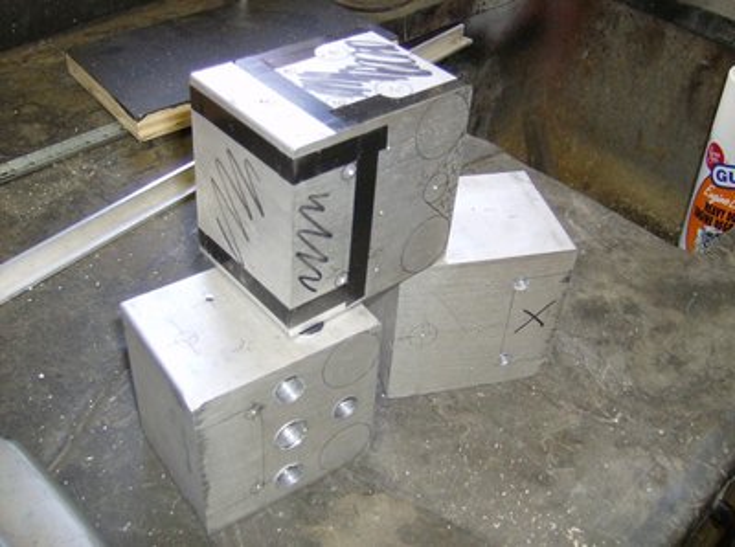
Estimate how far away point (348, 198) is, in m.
0.49
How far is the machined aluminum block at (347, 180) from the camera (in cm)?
54.5
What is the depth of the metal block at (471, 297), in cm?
68.0
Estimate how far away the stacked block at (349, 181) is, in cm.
54.5
